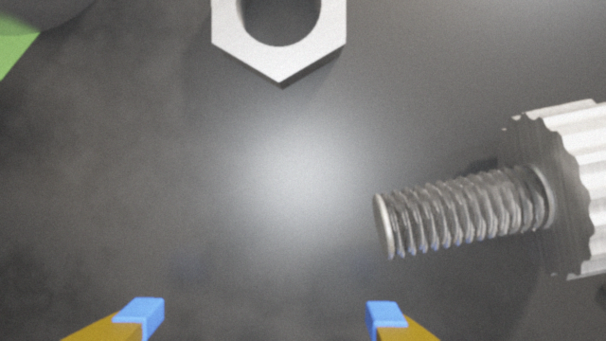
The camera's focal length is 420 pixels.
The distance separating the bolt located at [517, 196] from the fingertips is 8.1 cm.
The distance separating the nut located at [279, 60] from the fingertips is 7.7 cm.
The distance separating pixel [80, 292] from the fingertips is 6.8 cm.
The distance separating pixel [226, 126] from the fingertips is 6.2 cm.
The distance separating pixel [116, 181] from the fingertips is 6.7 cm.
